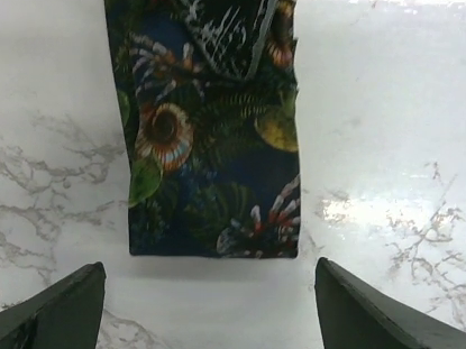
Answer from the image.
Query: How far past the fingertips, in the pointing direction, is the dark leaf-and-shell-printed fabric necktie @ (200, 26)?
Result: ~3.8 cm.
